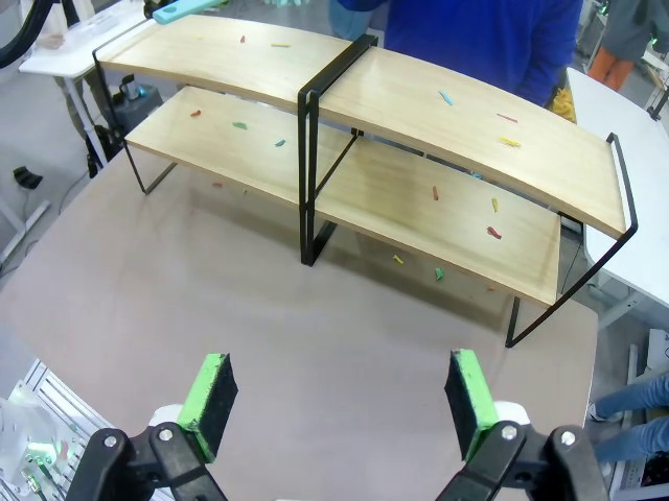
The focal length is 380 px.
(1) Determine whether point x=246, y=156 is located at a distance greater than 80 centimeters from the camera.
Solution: no
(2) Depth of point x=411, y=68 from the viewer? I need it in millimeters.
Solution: approx. 478 millimeters
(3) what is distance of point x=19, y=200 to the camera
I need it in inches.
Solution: approx. 71.9 inches
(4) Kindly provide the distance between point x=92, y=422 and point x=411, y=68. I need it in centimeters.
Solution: approx. 87.0 centimeters
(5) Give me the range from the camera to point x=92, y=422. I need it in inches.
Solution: approx. 24.3 inches
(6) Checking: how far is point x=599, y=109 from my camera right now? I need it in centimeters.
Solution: approx. 116.2 centimeters
